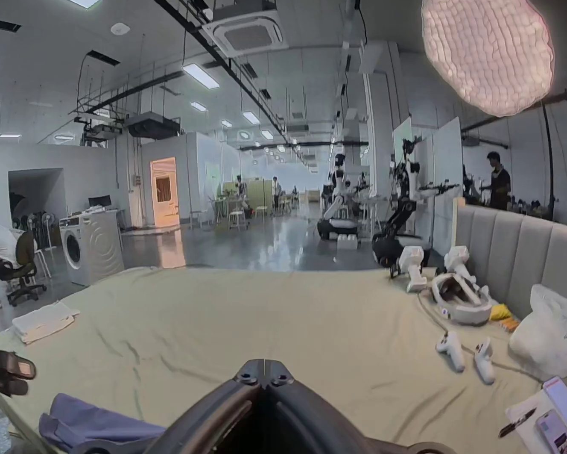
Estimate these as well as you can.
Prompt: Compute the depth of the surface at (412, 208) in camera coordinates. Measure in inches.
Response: It's roughly 102.8 inches from the lens.

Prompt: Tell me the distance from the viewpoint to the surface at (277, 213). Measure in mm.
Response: It's 7563 millimeters away.

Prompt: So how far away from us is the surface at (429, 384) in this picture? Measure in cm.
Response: About 40.1 centimeters from the camera.

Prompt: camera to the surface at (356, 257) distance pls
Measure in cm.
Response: Looks like 318.8 centimeters.

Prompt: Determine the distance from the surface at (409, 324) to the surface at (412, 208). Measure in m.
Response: Looks like 2.306 meters.

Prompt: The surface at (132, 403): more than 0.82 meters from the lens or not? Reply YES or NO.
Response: NO.

